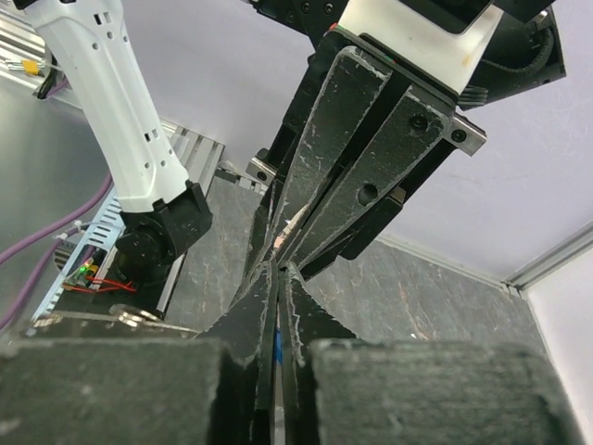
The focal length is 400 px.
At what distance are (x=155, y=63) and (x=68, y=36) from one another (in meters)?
0.348

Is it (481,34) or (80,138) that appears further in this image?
(80,138)

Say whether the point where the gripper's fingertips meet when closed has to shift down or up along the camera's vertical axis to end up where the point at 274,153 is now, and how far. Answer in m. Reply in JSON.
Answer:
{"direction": "up", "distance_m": 0.055}

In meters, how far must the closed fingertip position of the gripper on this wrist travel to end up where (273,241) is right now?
0.018

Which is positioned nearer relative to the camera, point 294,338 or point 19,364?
point 19,364

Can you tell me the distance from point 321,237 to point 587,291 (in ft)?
2.748

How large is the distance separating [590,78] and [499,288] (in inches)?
16.80

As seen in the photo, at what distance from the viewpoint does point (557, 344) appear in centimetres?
80.0

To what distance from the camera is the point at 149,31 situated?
60.6 cm

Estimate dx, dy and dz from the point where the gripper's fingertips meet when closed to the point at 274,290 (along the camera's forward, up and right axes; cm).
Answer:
(-3.7, -0.2, 0.0)

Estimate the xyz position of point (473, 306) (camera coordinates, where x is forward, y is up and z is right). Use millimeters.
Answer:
(768, -159, 336)

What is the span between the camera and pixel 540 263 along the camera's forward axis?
874 mm

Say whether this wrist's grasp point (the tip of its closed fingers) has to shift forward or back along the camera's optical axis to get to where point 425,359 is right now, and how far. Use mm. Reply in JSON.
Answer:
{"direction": "back", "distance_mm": 116}

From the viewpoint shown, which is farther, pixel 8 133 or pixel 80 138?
pixel 80 138

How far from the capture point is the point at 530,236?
837 millimetres

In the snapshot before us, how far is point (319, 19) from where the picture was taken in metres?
0.223

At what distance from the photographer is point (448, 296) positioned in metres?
0.755

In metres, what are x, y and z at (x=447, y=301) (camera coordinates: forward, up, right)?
(0.741, -0.145, 0.275)

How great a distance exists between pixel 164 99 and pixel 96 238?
29.7 centimetres

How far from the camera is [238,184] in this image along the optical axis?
0.722m

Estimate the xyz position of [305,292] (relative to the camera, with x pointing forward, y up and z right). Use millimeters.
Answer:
(110, -19, 2)

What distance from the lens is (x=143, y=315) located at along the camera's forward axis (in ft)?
1.515

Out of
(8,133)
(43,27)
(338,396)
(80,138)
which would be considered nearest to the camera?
(338,396)

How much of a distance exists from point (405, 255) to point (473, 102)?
584 mm

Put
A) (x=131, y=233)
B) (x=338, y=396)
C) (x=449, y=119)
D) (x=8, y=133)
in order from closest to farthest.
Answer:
1. (x=338, y=396)
2. (x=449, y=119)
3. (x=131, y=233)
4. (x=8, y=133)

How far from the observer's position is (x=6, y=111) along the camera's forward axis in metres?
0.567

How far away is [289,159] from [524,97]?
1.930 ft
